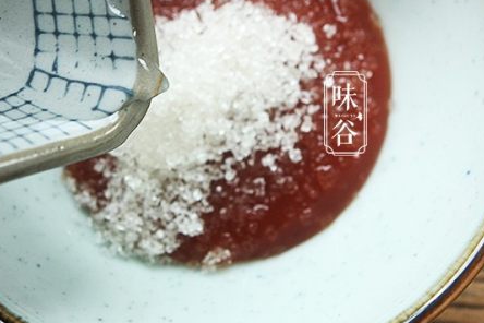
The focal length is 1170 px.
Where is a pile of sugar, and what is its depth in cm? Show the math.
Location: (206, 122)
Opposite edges: (115, 249), (291, 15)
Span in the image = sqrt((291 - 115)^2 + (249 - 15)^2) = 293 px
Physical span: about 5.8 cm
Distance = focal length * physical span / span in the image = 1170 * 5.8 / 293 = 23.2 cm
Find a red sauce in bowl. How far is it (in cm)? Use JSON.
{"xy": [341, 44], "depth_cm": 23.7}
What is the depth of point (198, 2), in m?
0.24
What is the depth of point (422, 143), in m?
0.23
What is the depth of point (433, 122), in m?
0.23
